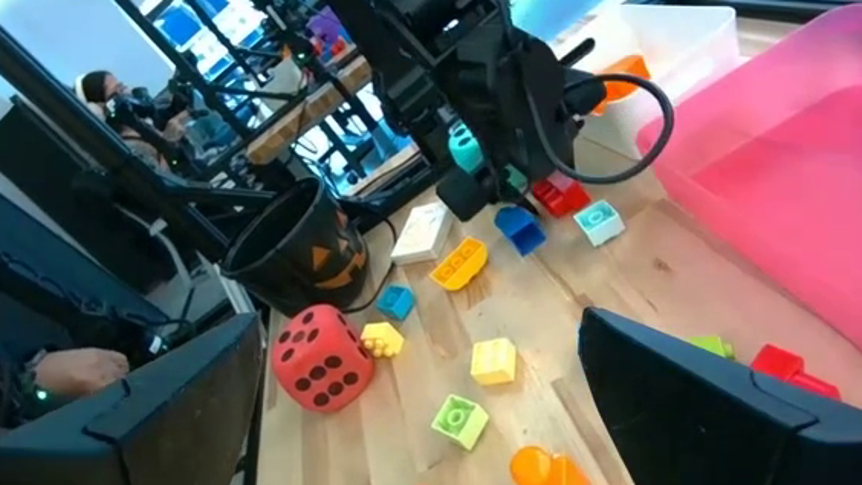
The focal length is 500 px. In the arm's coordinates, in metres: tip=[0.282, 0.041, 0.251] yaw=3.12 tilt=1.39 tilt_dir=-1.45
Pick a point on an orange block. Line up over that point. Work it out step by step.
Orange block: at (547, 476)
Going straight down, the gripper lands: below the image
Error right in the image ≈ -0.055 m
Error up in the image ≈ 0.091 m
Image right, in the arm's axes = (cos(yaw), sin(yaw)) = (cos(3.12), sin(3.12)) = (-1.000, 0.022)
Image up, in the arm's axes = (-sin(yaw), cos(yaw)) = (-0.022, -1.000)
Move = error right × image right + error up × image up = -0.055 × (-1.000, 0.022) + 0.091 × (-0.022, -1.000) = (0.053, -0.092) m
Goal = tip + move = (0.282, 0.041) + (0.053, -0.092) = (0.335, -0.051) m
Distance to move = √(0.053² + (-0.092)²) = 0.106 m
Lined up before moving (within 0.02 m)? 0.106 ≥ 0.02, so no
